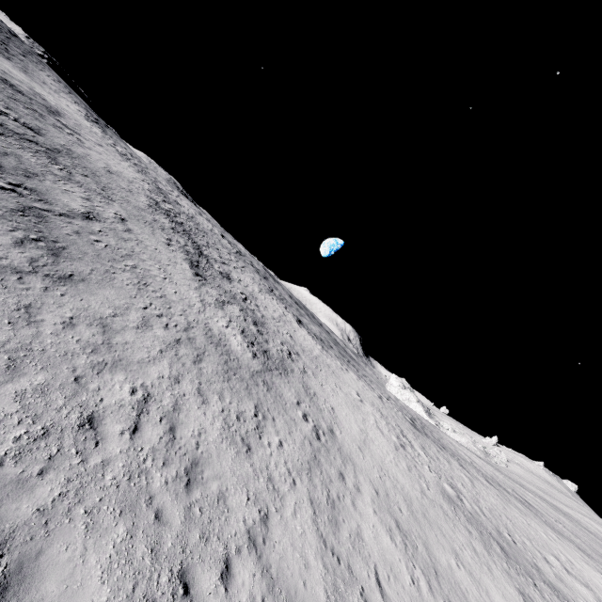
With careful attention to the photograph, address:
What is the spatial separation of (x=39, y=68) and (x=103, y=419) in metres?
86.1

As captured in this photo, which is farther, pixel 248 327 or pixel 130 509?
pixel 248 327

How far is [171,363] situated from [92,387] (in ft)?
11.1

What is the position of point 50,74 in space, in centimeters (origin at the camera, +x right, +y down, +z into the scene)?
(-5327, -4808, 6397)

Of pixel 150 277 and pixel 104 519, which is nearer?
pixel 104 519

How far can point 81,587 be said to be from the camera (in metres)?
5.09

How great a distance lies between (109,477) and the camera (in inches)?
266

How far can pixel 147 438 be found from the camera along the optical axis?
26.9 feet

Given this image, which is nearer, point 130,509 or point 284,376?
point 130,509

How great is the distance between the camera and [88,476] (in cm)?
648

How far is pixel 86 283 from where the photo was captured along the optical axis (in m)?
11.7

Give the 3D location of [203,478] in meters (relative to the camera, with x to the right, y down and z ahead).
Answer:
(-2.73, 4.97, 8.45)

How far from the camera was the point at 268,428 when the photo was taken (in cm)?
1260

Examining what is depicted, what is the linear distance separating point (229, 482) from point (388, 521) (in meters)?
8.17

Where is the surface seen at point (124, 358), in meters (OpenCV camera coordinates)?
(-5.85, 1.92, 9.98)

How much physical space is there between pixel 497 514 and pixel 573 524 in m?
28.1

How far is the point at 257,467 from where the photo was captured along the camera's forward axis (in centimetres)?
1025

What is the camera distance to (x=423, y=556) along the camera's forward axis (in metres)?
12.5

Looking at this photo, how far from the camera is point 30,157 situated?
17203 millimetres

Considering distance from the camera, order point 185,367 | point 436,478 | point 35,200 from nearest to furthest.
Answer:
point 185,367
point 35,200
point 436,478

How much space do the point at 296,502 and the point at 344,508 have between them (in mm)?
2643

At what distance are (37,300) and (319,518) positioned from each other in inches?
455

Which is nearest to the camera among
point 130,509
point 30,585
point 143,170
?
point 30,585
